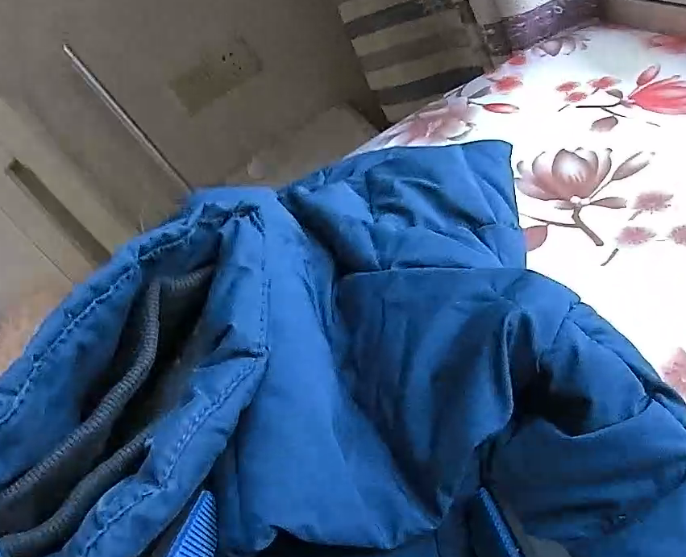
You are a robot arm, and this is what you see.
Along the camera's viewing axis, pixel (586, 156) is 0.229 m out.
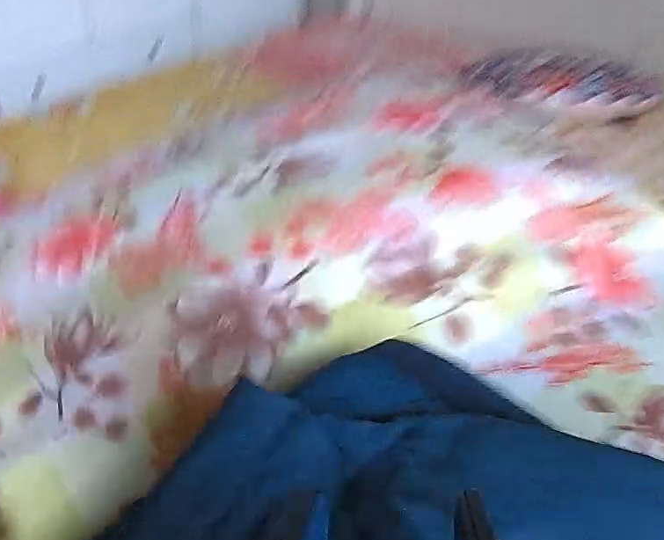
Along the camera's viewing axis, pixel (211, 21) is 1.877 m out.
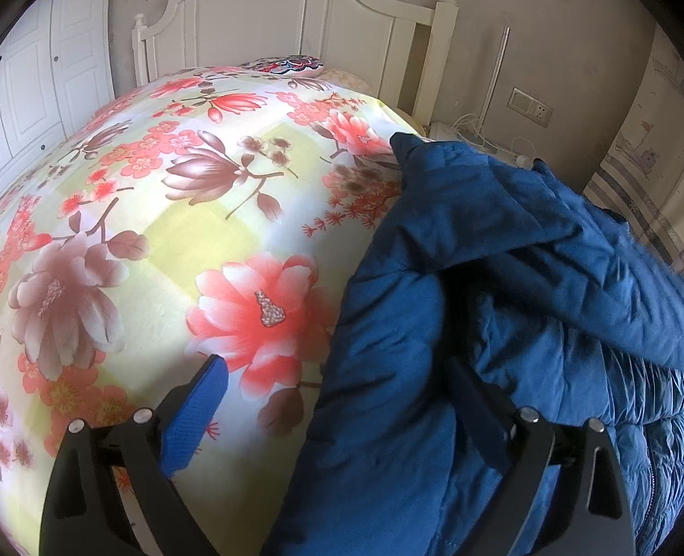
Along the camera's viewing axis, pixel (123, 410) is 0.086 m out.
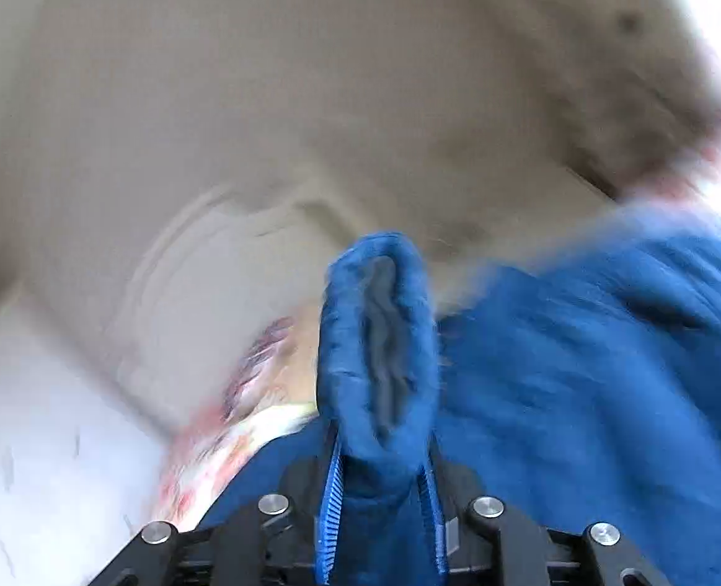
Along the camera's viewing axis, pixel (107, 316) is 1.613 m out.
